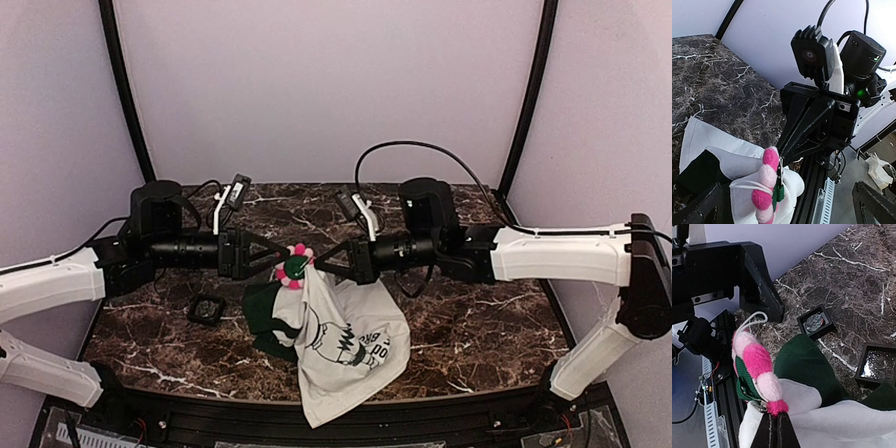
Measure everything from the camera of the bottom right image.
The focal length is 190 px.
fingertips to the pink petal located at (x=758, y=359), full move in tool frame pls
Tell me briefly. The move is 0.9 cm to the left, 3.0 cm up and 1.5 cm forward.
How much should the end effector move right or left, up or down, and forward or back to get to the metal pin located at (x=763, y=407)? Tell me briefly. That's 0.7 cm to the left, 0.7 cm up and 0.3 cm forward.
